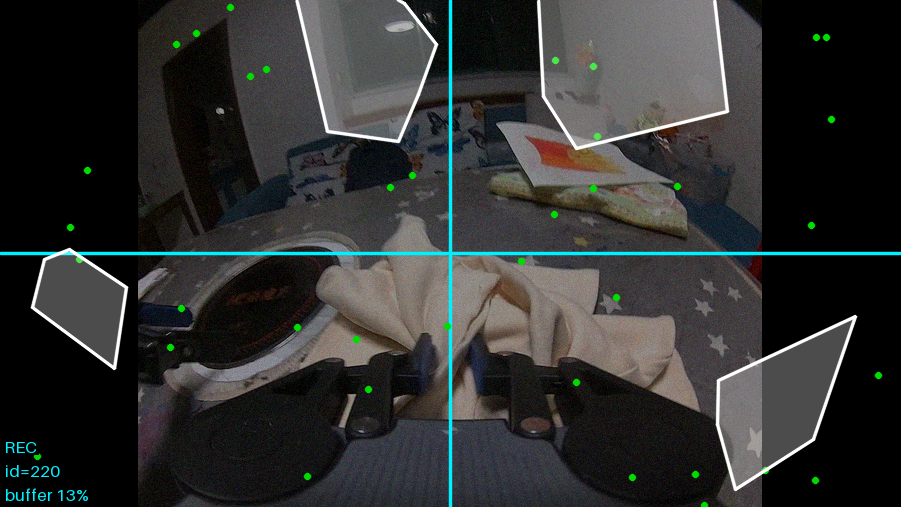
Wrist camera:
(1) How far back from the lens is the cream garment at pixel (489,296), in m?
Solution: 0.17 meters
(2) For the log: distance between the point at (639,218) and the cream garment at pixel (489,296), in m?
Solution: 0.28 meters
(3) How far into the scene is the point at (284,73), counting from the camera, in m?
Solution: 1.46 meters
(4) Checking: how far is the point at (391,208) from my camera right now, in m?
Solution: 0.47 meters
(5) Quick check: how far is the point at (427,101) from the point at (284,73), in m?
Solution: 1.15 meters
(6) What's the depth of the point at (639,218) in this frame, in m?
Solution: 0.31 meters
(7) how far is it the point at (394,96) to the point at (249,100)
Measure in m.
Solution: 1.21 meters
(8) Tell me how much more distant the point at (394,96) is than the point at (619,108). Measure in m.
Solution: 0.44 meters
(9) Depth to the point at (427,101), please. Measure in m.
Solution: 2.02 meters
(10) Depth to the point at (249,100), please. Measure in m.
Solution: 1.51 meters
